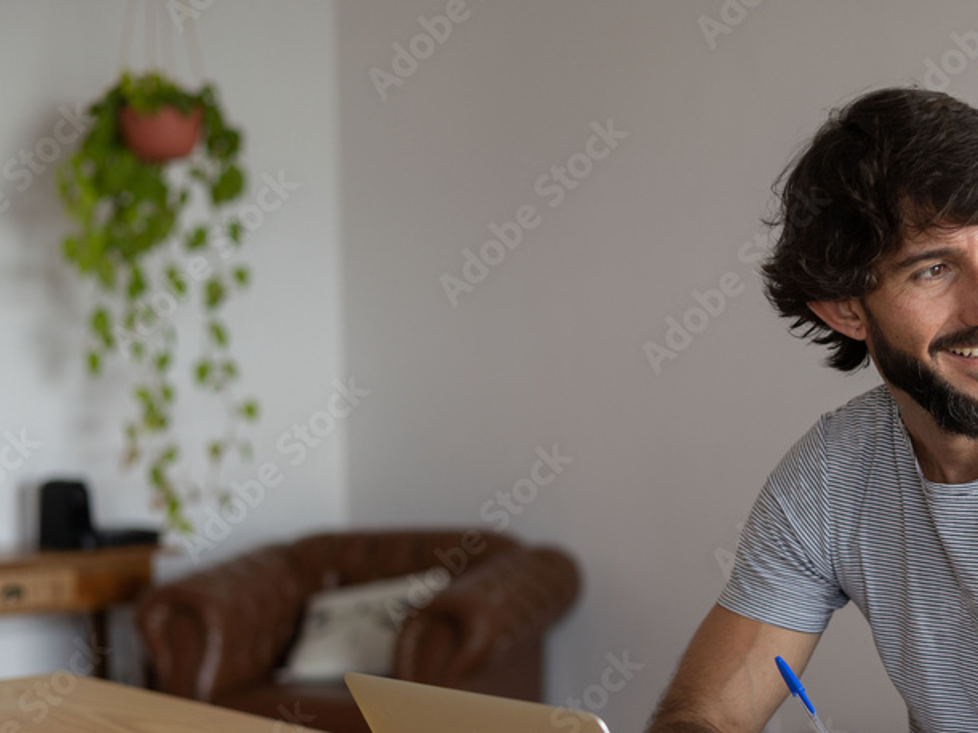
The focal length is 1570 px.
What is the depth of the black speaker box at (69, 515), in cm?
452.3
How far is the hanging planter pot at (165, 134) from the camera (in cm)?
446.9
